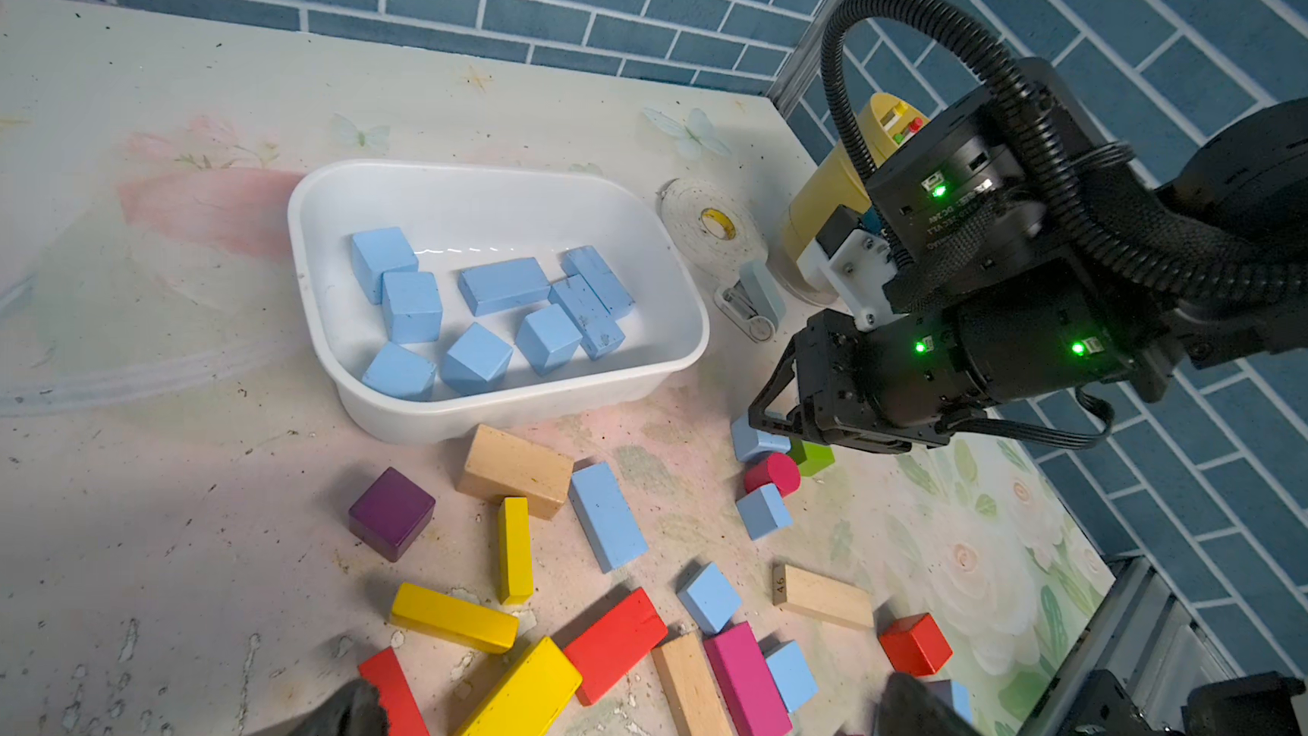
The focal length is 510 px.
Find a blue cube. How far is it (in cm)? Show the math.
Position in the image: (378, 248)
Endpoints: (356, 275), (409, 243)
Size in pixels = sqrt((409 - 356)^2 + (275 - 243)^2) = 62 px
Real size: about 3.7 cm
Depth = focal length * real size / size in pixels = 510 * 3.7 / 62 = 30.4 cm
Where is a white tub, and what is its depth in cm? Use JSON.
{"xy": [474, 216], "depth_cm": 35.7}
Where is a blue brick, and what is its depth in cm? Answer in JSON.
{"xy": [606, 517], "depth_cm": 31.3}
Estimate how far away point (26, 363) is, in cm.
24.3
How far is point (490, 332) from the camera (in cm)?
32.2
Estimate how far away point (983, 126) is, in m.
0.177
